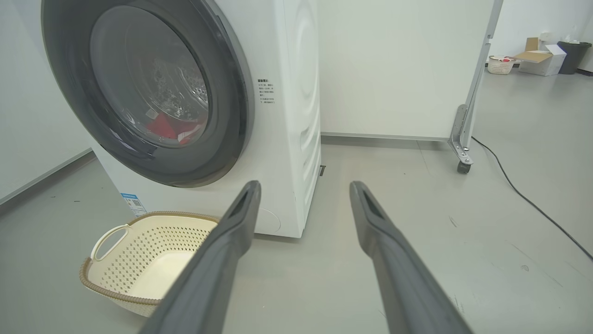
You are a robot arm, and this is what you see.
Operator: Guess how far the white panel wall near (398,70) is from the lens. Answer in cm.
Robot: Looks like 83.3 centimetres.
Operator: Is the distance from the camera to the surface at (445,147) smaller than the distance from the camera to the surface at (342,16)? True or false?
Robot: false
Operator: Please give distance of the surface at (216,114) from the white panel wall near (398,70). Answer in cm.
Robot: Just about 71.3 centimetres.
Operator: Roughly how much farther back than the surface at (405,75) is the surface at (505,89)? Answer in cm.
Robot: It's 65.3 centimetres farther away.
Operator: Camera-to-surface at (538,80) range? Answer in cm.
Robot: Roughly 157.6 centimetres from the viewpoint.
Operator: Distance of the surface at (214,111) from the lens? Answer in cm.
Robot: That's 42.0 centimetres.
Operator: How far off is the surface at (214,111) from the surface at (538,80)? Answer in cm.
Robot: 230.9 centimetres
